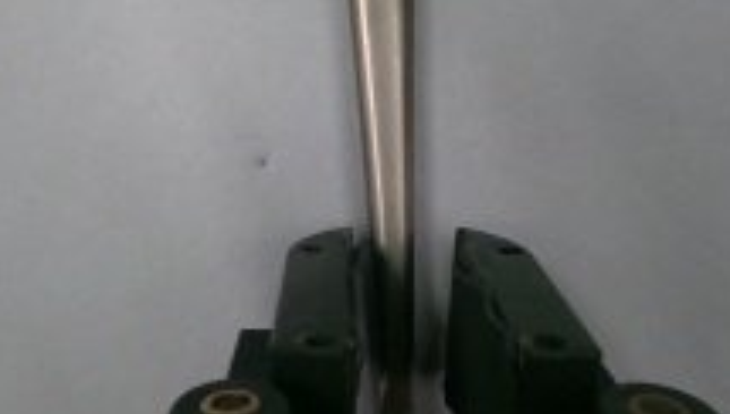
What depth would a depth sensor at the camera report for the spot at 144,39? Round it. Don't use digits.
Ten centimetres
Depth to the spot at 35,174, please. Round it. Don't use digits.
Ten centimetres
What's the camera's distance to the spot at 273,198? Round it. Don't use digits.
Ten centimetres
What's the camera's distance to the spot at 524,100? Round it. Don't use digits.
Eleven centimetres
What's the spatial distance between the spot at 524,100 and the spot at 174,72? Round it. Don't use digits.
Five centimetres
